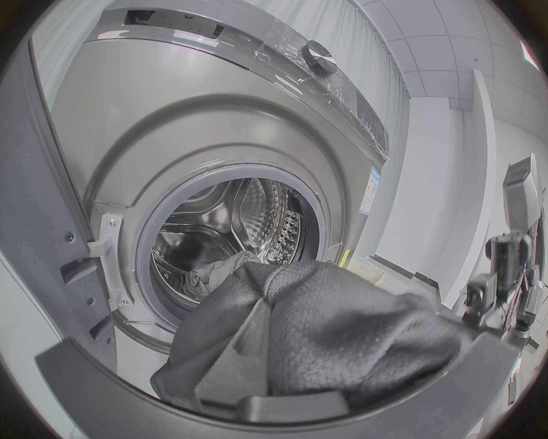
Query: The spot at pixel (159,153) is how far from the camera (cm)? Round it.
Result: Around 12 centimeters.
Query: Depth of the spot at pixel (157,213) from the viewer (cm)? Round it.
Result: Around 13 centimeters.
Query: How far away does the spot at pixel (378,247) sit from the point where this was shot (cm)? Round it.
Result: Around 208 centimeters.
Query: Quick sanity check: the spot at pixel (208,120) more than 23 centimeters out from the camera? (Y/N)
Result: N.
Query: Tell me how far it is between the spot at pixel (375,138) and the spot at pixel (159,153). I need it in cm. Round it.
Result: Around 36 centimeters.
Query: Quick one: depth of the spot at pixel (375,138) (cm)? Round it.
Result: Around 26 centimeters.
